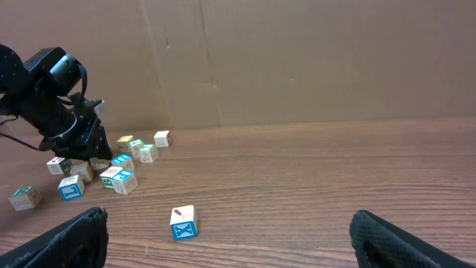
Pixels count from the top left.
Should the TCP slide left or right to align with the green-bordered cube @ (x=113, y=170)?
left
Does the TCP fall short of the green-bordered cube @ (x=113, y=170) after 19 centimeters along its heading?
yep
